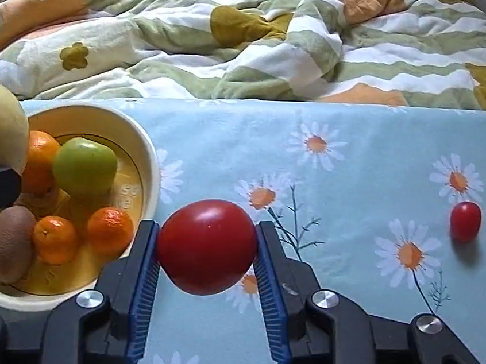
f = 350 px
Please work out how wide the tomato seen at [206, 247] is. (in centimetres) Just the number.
3.1
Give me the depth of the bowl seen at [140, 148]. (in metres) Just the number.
0.292
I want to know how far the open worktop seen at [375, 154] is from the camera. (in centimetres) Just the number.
29.7
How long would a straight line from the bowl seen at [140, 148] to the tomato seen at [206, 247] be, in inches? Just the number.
7.9
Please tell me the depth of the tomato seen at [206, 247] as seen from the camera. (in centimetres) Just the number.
9.9
